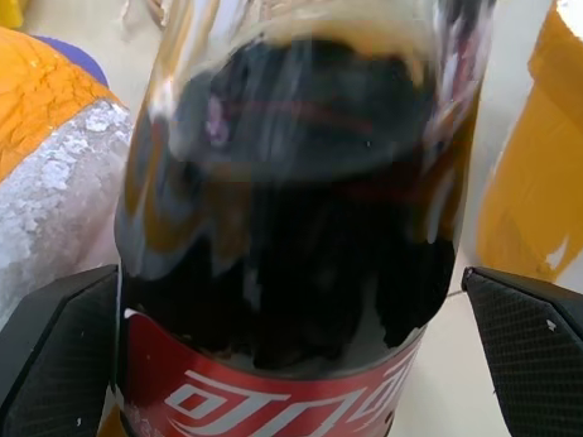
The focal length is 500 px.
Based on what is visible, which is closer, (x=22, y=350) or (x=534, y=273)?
(x=22, y=350)

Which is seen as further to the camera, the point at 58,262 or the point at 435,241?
the point at 58,262

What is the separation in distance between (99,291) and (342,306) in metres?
0.046

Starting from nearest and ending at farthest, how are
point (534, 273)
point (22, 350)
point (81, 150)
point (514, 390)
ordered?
point (22, 350)
point (514, 390)
point (81, 150)
point (534, 273)

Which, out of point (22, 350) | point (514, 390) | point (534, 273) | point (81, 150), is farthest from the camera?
point (534, 273)

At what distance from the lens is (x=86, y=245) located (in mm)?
105

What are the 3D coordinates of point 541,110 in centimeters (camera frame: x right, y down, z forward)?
(7.8, -3.4, 16.5)

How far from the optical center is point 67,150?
0.109m

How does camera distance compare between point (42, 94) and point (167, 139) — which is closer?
point (167, 139)

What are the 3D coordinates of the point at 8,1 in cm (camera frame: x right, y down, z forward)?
(-18.2, -14.0, 31.0)

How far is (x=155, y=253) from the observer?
0.068m

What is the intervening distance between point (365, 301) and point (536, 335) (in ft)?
0.112

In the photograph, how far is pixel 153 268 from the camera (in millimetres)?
68

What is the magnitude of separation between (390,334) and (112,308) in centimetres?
5.2

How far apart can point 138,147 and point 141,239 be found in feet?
0.046

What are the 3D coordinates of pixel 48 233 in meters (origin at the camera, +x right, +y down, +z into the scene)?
(-0.048, 0.003, 0.095)

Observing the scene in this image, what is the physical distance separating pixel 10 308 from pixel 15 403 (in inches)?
1.28

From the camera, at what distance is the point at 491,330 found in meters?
0.094

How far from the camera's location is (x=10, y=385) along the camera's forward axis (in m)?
0.057

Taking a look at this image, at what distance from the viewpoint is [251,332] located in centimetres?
6.3

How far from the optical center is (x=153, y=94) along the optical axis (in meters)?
0.070

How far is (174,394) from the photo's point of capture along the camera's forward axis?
0.072m

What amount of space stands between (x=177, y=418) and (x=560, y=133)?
0.142m
